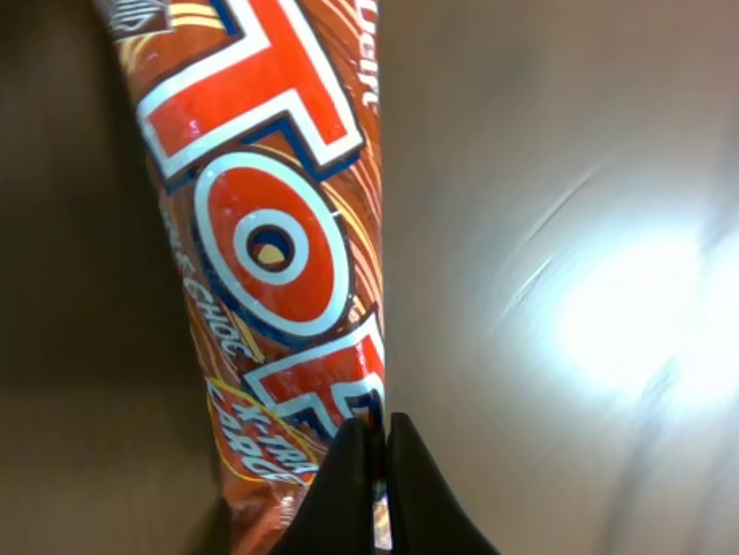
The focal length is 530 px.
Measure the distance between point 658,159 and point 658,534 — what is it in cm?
9.7

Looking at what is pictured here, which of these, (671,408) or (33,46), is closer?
(33,46)

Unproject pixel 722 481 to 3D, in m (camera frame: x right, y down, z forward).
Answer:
(0.091, 0.053, 0.135)

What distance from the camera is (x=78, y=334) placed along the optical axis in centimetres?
12.1

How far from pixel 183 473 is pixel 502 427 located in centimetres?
8.0

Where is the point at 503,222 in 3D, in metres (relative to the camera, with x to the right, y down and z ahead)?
(0.030, -0.012, 0.117)

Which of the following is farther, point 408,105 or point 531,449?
point 531,449

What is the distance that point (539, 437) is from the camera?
0.130 metres

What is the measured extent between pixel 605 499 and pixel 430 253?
0.080 m

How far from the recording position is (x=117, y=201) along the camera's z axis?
0.113 meters

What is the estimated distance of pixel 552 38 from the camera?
107mm

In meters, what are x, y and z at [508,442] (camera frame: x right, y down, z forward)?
(0.034, 0.041, 0.130)

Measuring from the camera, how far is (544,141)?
112 millimetres

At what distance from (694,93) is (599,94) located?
2.1 cm

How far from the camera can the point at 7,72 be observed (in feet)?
0.348

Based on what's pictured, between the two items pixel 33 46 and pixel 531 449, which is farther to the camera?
pixel 531 449

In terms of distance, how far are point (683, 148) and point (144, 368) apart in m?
0.131

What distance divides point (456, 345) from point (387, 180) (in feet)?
0.137

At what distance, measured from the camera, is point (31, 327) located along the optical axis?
0.393 ft

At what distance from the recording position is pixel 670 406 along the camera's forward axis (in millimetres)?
129

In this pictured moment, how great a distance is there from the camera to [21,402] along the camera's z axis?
124mm
